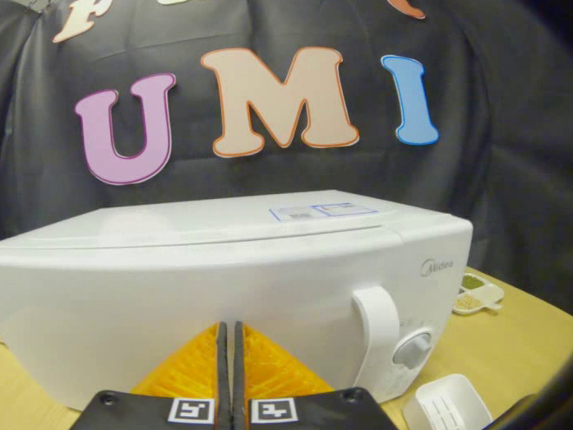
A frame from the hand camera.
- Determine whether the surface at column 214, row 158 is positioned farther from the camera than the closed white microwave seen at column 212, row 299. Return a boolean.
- True
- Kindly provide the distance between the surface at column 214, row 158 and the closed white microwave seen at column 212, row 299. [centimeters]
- Approximately 53.0 centimeters
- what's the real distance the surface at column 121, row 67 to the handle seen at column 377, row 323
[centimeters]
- Approximately 82.6 centimeters
